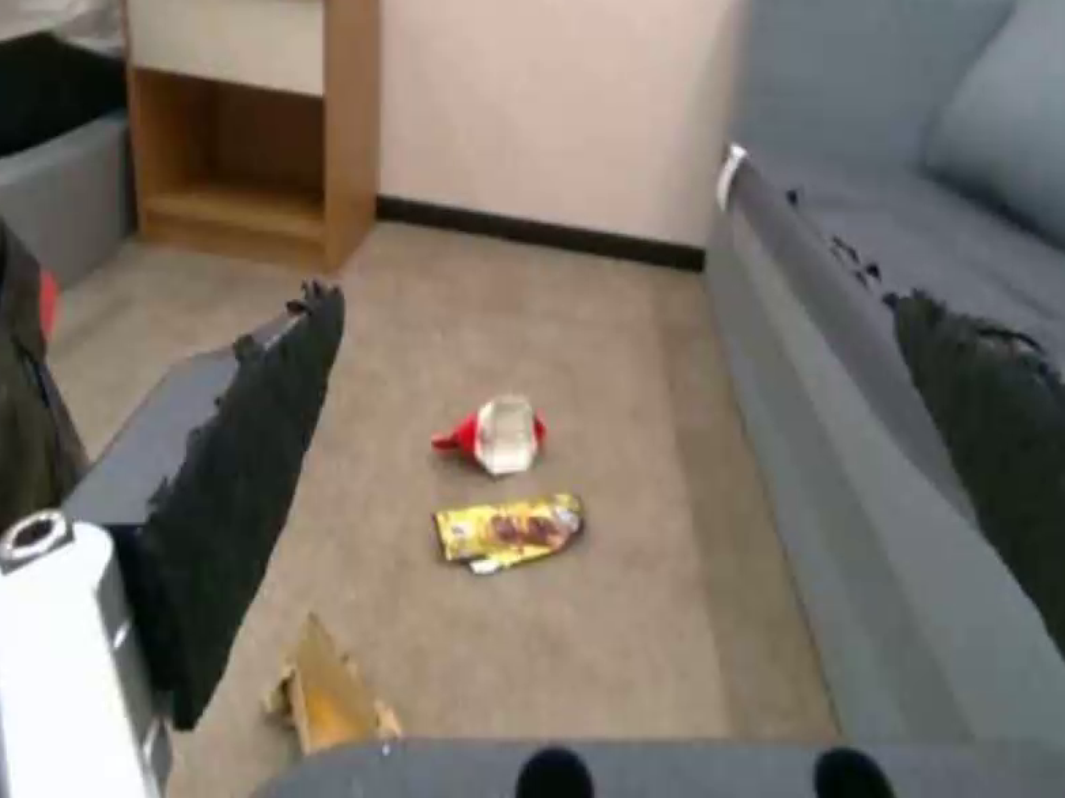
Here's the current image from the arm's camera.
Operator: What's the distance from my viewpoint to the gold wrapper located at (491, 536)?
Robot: approximately 81.2 cm
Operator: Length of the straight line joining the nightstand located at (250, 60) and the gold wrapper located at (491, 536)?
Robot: approximately 87.2 cm
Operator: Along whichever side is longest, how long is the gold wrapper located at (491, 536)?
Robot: approximately 18.0 cm
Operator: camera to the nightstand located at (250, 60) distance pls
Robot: approximately 124.9 cm
